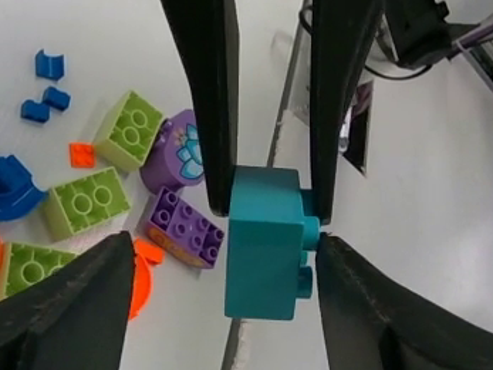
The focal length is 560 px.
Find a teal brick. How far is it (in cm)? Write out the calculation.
Position in the image: (263, 244)
Edges: (268, 320), (277, 168)
Apparent size = √((277 - 268)² + (320 - 168)²) = 152 px
Real size ≈ 4.2 cm
Depth = focal length · real size / apparent size = 560 · 4.2 / 152 = 15.5 cm
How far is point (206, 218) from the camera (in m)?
0.41
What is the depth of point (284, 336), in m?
0.45
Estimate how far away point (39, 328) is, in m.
0.09
